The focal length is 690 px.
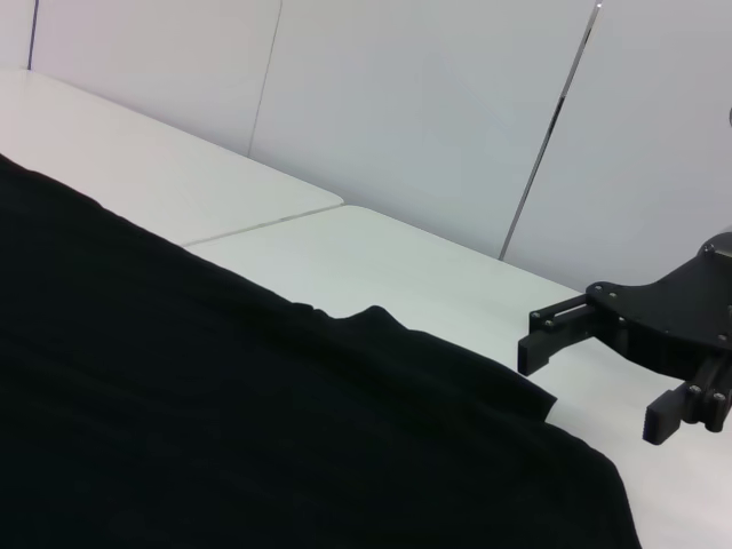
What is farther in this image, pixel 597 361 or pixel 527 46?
pixel 527 46

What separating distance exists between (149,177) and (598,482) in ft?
1.719

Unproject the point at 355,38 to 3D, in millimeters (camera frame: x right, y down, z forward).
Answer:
(-4, -287, 838)

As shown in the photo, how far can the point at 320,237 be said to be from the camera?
71.2 centimetres

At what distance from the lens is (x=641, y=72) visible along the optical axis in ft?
2.372

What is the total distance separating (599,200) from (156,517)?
2.028ft

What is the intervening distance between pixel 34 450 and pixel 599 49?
2.158 ft

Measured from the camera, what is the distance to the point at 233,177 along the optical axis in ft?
2.674

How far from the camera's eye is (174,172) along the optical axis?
766mm

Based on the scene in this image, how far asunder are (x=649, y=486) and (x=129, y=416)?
31.0 centimetres

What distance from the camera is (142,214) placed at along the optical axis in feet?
2.046

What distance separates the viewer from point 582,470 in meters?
0.407

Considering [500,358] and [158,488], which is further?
[500,358]

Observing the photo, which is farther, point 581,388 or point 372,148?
point 372,148

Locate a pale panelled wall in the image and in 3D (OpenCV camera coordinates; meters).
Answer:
[458, 114], at (0.115, -0.189, 0.808)

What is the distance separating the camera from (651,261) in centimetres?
76.5

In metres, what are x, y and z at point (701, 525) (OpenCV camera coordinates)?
(0.198, 0.143, 0.406)

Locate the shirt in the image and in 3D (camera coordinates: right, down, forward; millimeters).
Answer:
[229, 436], at (-67, 82, 360)

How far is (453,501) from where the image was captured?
361 millimetres
